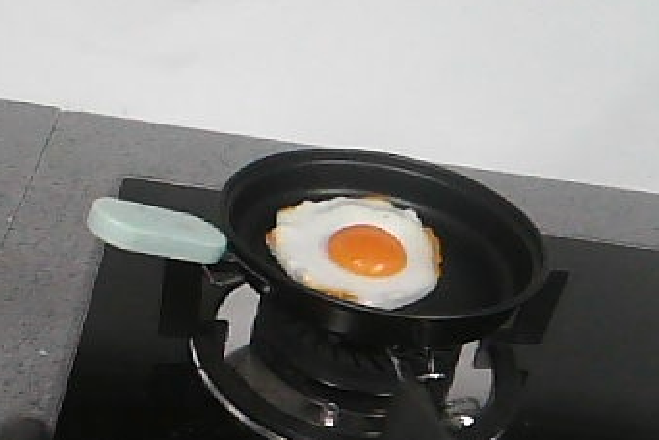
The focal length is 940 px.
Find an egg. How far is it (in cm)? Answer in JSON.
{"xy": [357, 247], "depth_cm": 47.0}
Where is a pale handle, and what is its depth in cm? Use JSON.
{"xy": [130, 226], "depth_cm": 38.4}
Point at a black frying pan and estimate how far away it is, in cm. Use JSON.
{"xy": [494, 271], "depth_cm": 48.7}
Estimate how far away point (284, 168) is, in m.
0.519
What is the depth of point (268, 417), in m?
0.457
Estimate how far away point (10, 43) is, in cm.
70.7
